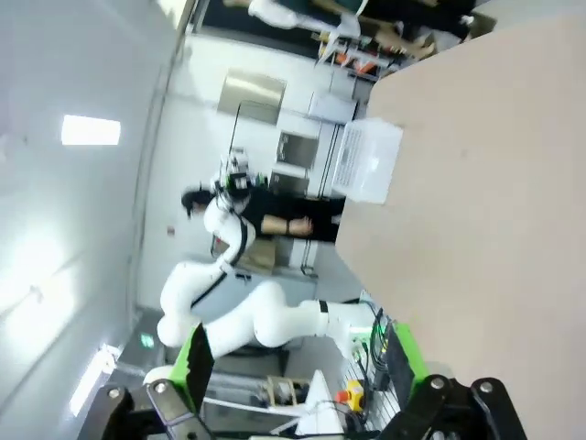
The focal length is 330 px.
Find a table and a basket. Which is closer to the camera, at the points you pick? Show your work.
Table: at (476, 184), depth: about 47.7 cm
Basket: at (367, 161), depth: about 75.8 cm
Depths: 47.7 < 75.8
Closer to the camera: table
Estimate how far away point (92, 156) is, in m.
2.333
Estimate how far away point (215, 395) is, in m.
3.349
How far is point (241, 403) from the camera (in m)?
3.406
